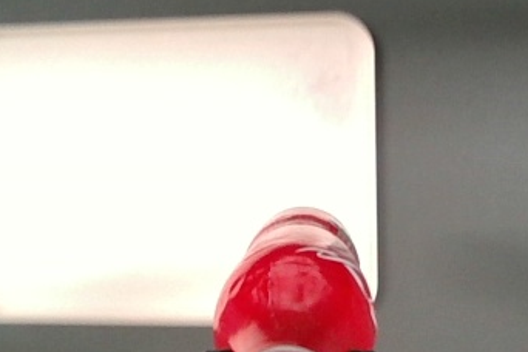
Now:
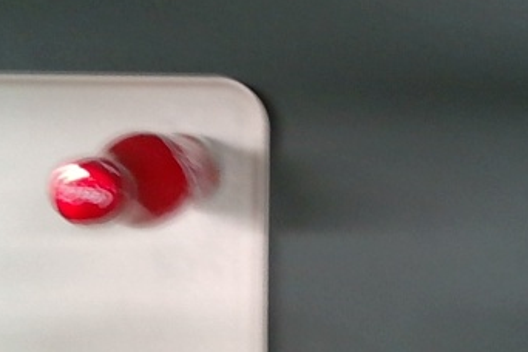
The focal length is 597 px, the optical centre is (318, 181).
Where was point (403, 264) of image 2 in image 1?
[490, 165]
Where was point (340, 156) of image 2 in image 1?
[434, 77]
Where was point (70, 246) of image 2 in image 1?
[217, 159]
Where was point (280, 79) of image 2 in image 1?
[382, 15]
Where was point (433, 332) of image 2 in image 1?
[517, 222]
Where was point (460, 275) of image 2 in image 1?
out of view
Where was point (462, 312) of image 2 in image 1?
out of view
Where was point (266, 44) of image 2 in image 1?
out of view
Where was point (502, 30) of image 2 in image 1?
out of view
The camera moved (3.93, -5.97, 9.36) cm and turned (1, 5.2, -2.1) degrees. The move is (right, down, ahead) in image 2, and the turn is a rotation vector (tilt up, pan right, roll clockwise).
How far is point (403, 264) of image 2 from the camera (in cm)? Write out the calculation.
Same point in image 1: (490, 165)
Lens distortion: small
With the camera's turn undone = (490, 165) rotated by (-1, -5.2, 2.1) degrees = (433, 181)
Parallax in y = 181 - 264 = -83 px
Pixels from centre = 181 - 181 = 0 px
Depth = (focal length × move down - pixels from centre × move ahead) / parallax = (597 × (-5.97) - 0 × 9.36) / (-83) = (-3564.09 - 0) / (-83) = -3564.09 / (-83) = 42.9 cm
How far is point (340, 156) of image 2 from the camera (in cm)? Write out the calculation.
Same point in image 1: (434, 77)
Lens distortion: small
With the camera's turn undone = (434, 77) rotated by (-1, -5.2, 2.1) degrees = (382, 92)
Parallax in y = 92 - 156 = -64 px
Pixels from centre = 92 - 181 = -89 px
Depth = (focal length × move down - pixels from centre × move ahead) / parallax = (597 × (-5.97) - (-89) × 9.36) / (-64) = (-3564.09 - (-833.04)) / (-64) = -2731.05 / (-64) = 42.7 cm
